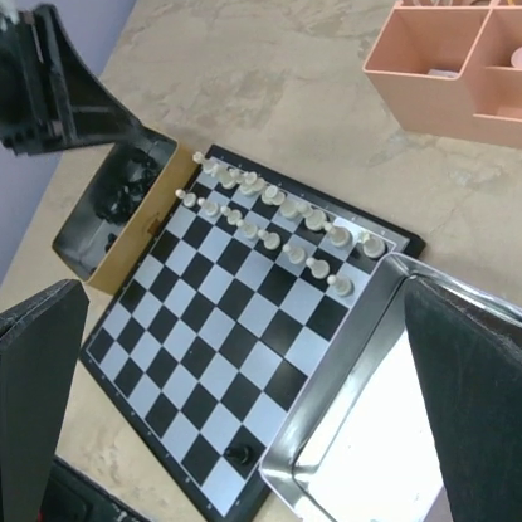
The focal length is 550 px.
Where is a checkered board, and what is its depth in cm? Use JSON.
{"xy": [222, 318], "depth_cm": 50.9}
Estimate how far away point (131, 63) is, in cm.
83.8
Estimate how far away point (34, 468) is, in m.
0.11
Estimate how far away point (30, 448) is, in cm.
11.2
